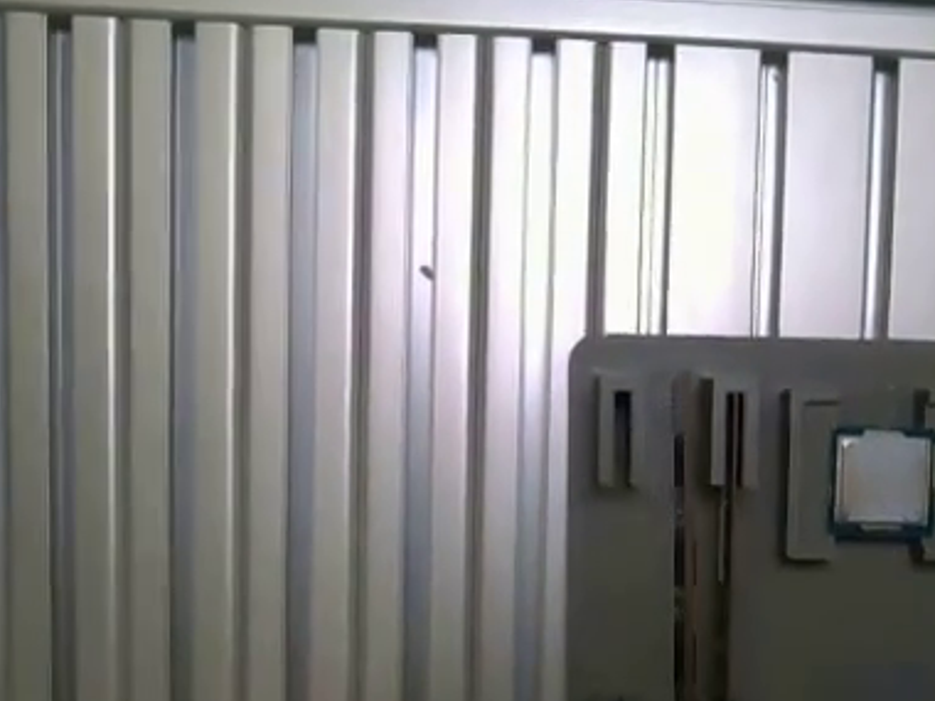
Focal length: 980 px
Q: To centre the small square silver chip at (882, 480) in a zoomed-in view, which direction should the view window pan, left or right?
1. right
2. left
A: 1
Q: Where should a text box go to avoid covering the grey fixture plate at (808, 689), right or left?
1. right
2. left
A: 2
